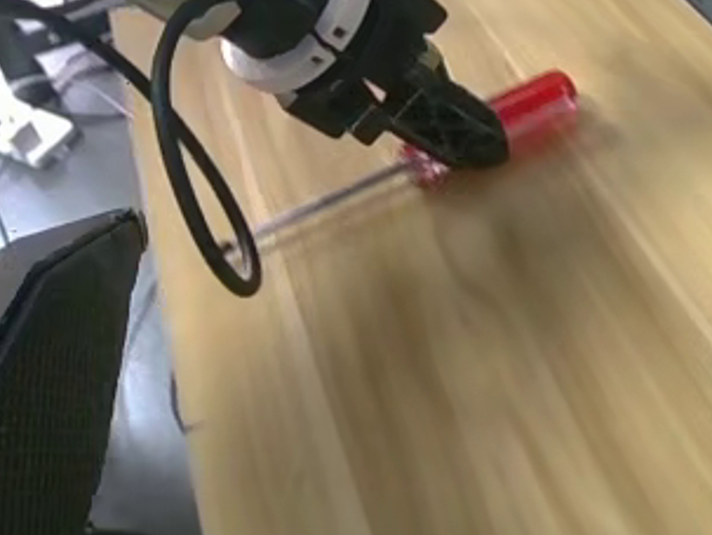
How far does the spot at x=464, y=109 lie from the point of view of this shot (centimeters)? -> 36.7 centimeters
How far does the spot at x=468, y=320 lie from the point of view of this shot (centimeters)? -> 36.3 centimeters
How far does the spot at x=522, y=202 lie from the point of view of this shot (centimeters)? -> 39.4 centimeters
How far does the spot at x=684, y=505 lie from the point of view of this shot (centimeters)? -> 30.1 centimeters
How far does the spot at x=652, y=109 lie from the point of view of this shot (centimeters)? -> 41.5 centimeters
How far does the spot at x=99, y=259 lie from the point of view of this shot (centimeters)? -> 9.4 centimeters
